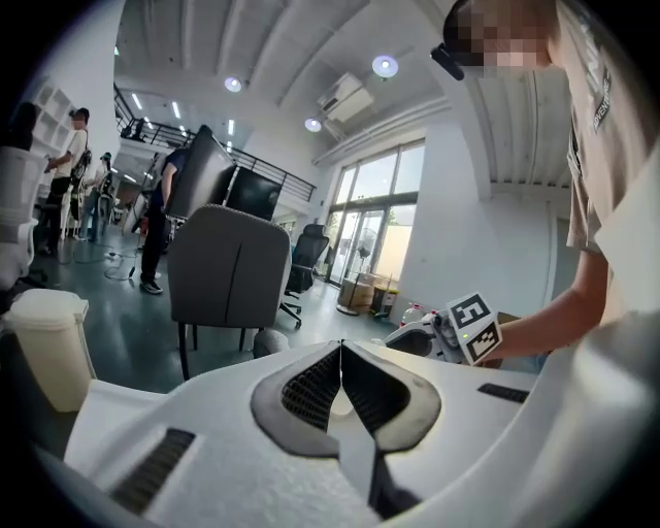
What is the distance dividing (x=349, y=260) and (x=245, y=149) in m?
5.20

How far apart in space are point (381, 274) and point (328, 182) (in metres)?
3.86

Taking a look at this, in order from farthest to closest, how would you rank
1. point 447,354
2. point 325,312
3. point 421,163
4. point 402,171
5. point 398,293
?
point 402,171
point 421,163
point 398,293
point 325,312
point 447,354

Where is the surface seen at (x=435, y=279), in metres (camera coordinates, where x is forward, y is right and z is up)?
(2.206, 1.621, -0.247)

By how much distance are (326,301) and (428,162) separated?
338.0 cm

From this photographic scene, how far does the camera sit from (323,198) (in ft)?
17.02

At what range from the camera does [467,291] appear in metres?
1.81

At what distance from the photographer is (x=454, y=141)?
2058mm

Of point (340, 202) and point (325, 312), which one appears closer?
point (325, 312)

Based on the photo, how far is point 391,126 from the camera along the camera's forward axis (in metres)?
3.07

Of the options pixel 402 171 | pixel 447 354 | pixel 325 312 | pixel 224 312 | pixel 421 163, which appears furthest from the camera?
pixel 402 171

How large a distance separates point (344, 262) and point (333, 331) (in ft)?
9.24

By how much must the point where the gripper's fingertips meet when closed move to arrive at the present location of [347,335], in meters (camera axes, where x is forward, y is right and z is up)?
(1.505, 0.143, -0.728)

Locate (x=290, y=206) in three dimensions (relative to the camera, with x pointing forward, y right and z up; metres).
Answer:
(5.285, -1.536, 2.071)

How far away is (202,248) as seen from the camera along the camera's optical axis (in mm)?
362

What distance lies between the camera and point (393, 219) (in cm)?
335.0

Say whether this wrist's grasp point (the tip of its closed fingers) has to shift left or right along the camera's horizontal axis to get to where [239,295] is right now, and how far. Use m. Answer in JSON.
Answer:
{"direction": "left", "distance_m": 0.320}

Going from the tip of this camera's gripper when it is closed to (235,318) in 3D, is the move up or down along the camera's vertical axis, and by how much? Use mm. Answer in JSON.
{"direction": "down", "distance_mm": 139}

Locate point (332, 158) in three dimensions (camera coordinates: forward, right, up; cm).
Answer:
(509.9, -2.4, 392.2)

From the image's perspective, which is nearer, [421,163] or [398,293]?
[398,293]

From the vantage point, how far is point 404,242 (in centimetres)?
303.2

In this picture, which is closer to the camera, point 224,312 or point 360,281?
point 224,312

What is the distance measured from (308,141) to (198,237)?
22.356ft

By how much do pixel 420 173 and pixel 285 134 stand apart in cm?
501.9

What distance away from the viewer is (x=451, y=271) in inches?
80.25

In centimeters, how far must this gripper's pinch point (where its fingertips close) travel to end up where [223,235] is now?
44.1

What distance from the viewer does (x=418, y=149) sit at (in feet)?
9.97
